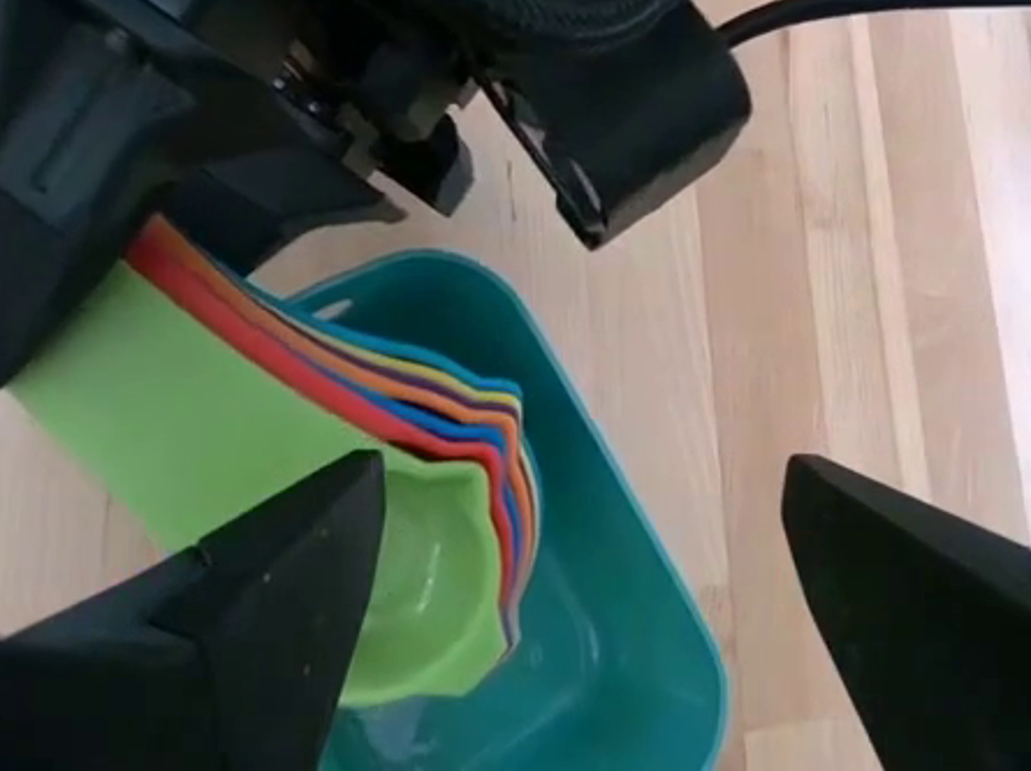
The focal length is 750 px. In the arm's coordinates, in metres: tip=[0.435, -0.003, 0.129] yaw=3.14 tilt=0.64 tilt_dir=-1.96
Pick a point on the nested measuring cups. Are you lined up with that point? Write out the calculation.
Nested measuring cups: pixel (434, 568)
Going straight down, the gripper lands at: (504, 494)
Offset right in the image ≈ -0.013 m
Offset up in the image ≈ -0.014 m
Image right, in the arm's axes = (cos(yaw), sin(yaw)) = (cos(3.14), sin(3.14)) = (-1.000, 0.002)
Image up, in the arm's axes = (-sin(yaw), cos(yaw)) = (-0.002, -1.000)
Move = offset right × image right + offset up × image up = -0.013 × (-1.000, 0.002) + (-0.014) × (-0.002, -1.000) = (0.013, 0.014) m
Target = tip + move = (0.435, -0.003) + (0.013, 0.014) = (0.448, 0.011) m
Length of the move = √(0.013² + 0.014²) = 0.019 m
Lined up (within 0.02 m)? 0.019 < 0.02, so yes
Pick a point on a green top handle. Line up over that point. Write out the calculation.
Green top handle: pixel (123, 334)
Going straight down, the gripper lands at: (504, 494)
Offset right in the image ≈ -0.073 m
Offset up in the image ≈ 0.027 m
Image right, in the arm's axes = (cos(yaw), sin(yaw)) = (cos(3.14), sin(3.14)) = (-1.000, 0.002)
Image up, in the arm's axes = (-sin(yaw), cos(yaw)) = (-0.002, -1.000)
Move = offset right × image right + offset up × image up = -0.073 × (-1.000, 0.002) + 0.027 × (-0.002, -1.000) = (0.073, -0.027) m
Target = tip + move = (0.435, -0.003) + (0.073, -0.027) = (0.508, -0.030) m
Length of the move = √(0.073² + (-0.027)²) = 0.078 m
Already lined up (within 0.02 m)? 0.078 ≥ 0.02, so no
